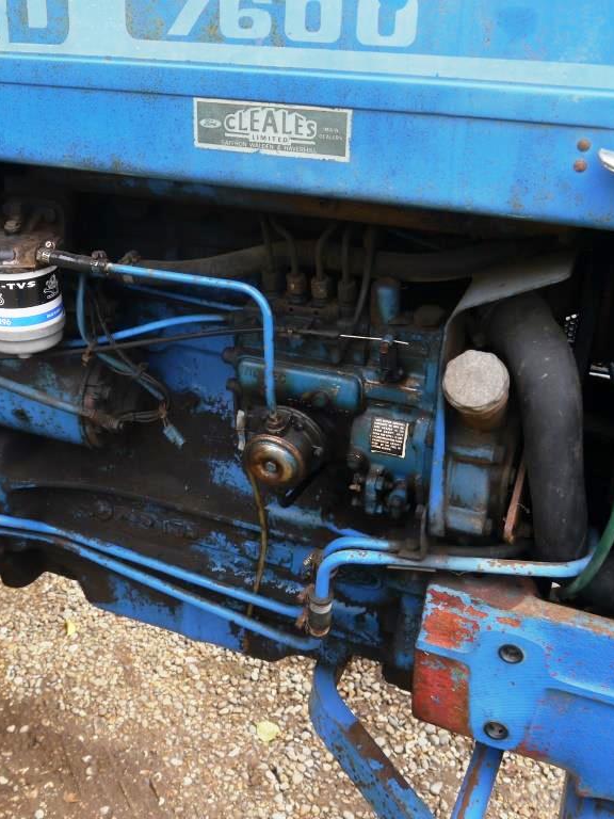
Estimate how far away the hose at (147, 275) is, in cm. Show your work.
Edges: (37, 252), (276, 413)
Actual size ≈ 29.0 cm
Apparent size = √((276 − 37)² + (413 − 252)²) = 288 px
Focal length ≈ 880 px
Distance from the camera = focal length × actual size / apparent size = 880 × 29.0 / 288 = 88.6 cm
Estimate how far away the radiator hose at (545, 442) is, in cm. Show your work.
Edges: (517, 296), (579, 557)
Actual size ≈ 29.4 cm
Apparent size = √((579 − 517)² + (557 − 296)²) = 268 px
Distance from the camera = focal length × actual size / apparent size = 880 × 29.4 / 268 = 96.5 cm
